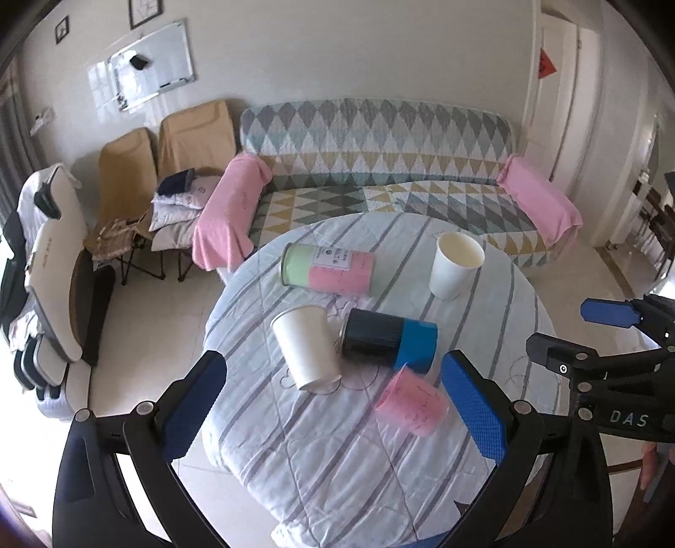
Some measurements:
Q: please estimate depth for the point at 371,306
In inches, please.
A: 14.9 in
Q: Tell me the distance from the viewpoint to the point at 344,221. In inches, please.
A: 20.2 in
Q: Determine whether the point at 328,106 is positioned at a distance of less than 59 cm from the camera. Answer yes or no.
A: no
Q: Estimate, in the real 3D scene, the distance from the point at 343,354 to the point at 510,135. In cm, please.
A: 166.5 cm
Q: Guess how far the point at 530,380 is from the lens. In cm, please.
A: 26.6 cm
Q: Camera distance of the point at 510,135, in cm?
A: 112.9 cm
